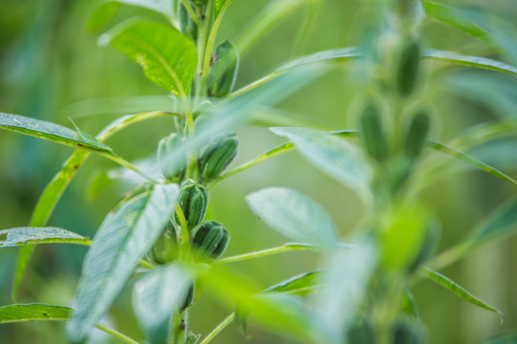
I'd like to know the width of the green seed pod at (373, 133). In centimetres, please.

0.8 cm

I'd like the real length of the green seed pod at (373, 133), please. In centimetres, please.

2.1 cm

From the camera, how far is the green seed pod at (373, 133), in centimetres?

30.3 cm

